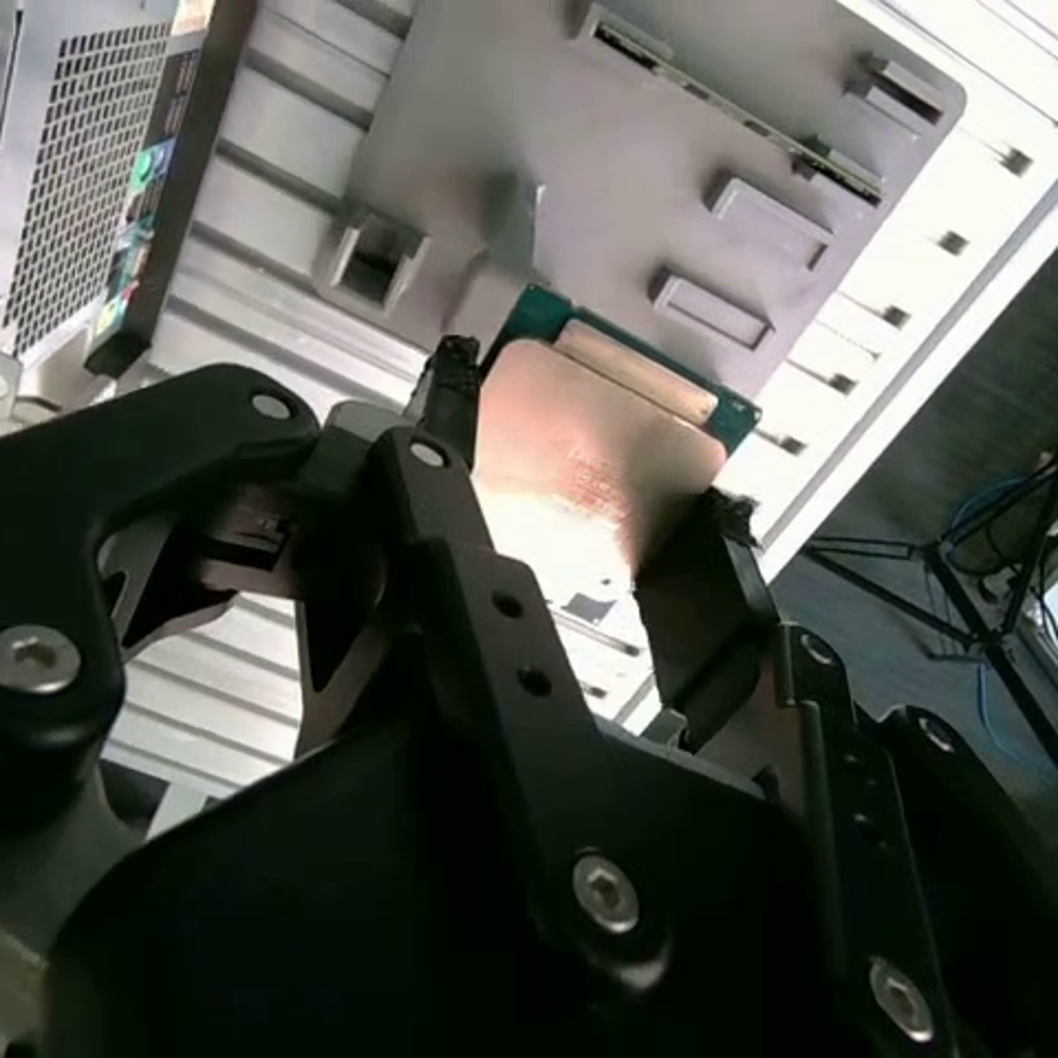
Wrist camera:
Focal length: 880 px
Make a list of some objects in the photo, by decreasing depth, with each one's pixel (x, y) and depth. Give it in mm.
perforated metal panel: [104, 87], 273 mm
green circuit board: [541, 311], 134 mm

